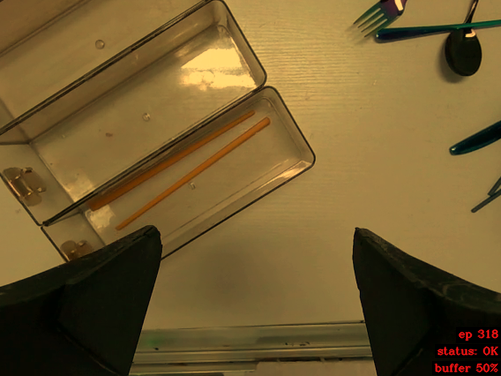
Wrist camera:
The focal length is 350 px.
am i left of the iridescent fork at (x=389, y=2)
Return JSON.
{"value": true}
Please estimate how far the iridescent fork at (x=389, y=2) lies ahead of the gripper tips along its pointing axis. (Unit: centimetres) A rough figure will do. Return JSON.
{"value_cm": 28}
